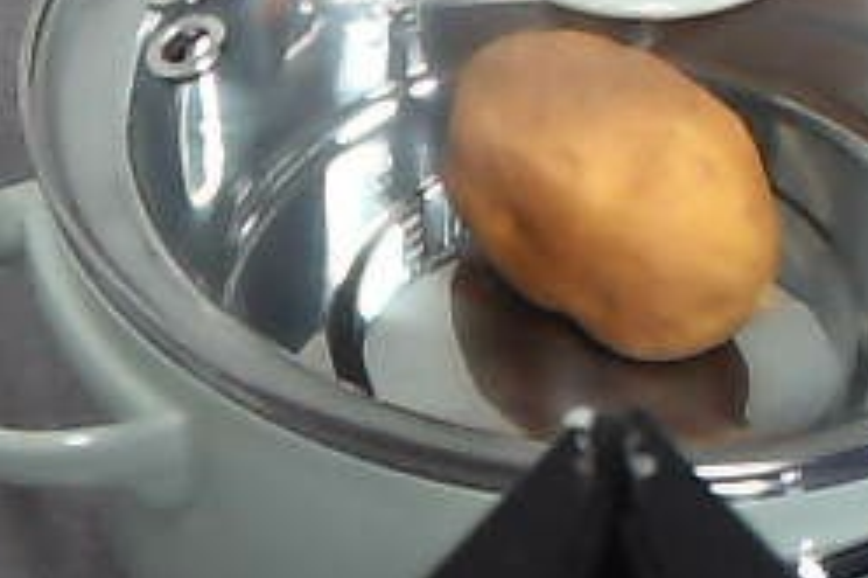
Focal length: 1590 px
object width the potato near (603, 180): 84 mm.
lens-to-potato near (603, 180) distance: 349 mm.
